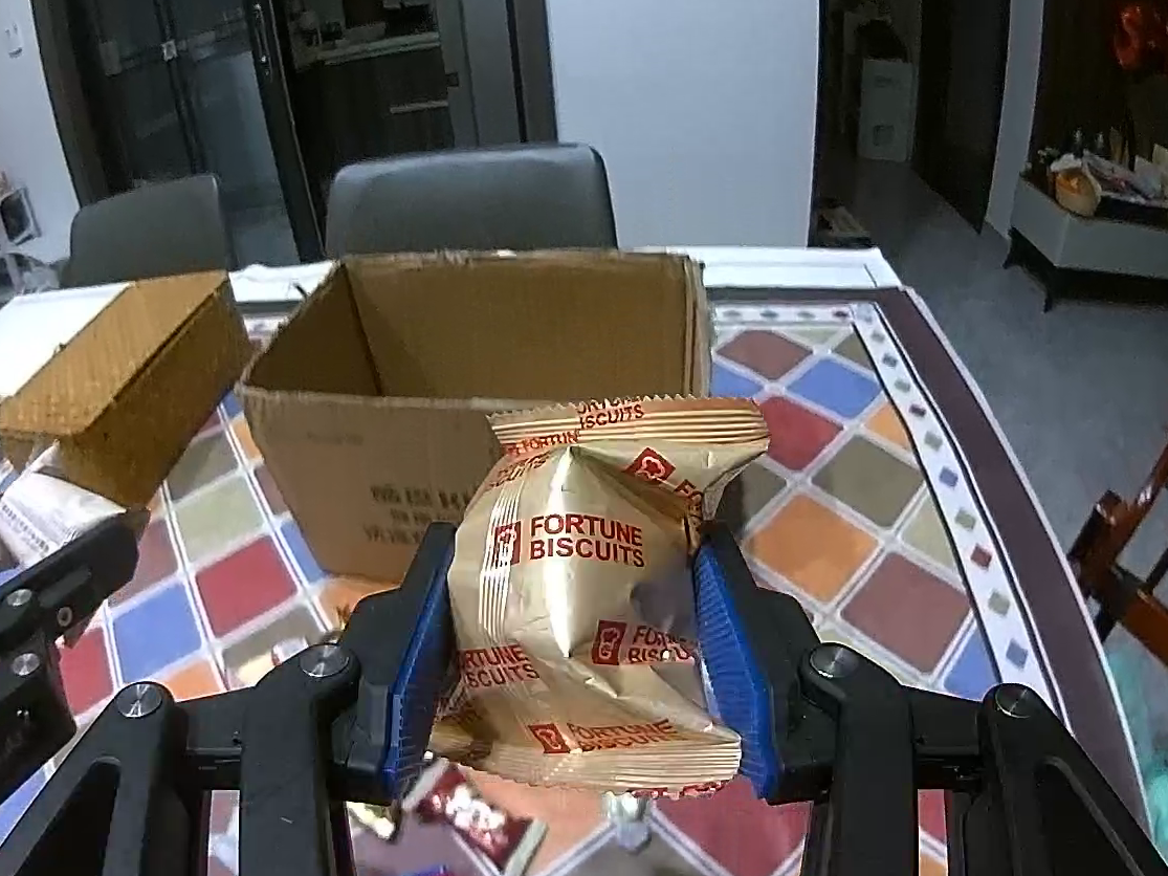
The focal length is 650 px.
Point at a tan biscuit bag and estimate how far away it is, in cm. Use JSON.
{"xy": [580, 529], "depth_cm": 9.2}
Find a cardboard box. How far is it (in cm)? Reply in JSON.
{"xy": [423, 340], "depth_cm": 43.1}
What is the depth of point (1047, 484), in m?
1.272
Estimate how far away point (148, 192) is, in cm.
88.1
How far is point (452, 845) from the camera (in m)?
0.238
